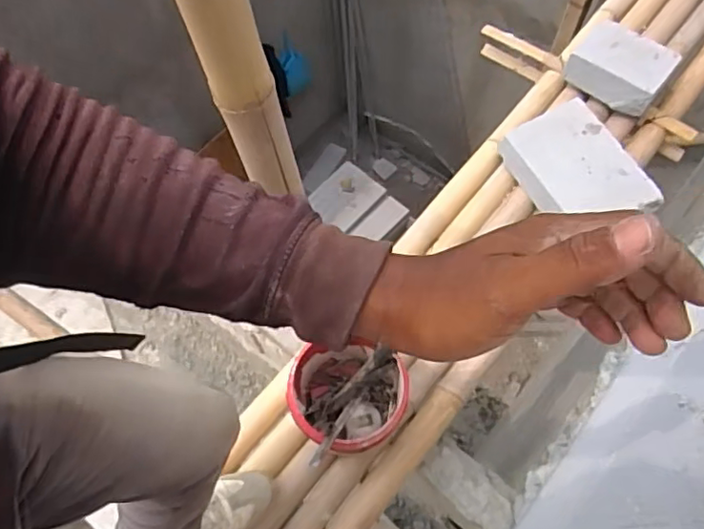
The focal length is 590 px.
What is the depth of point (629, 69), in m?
1.31
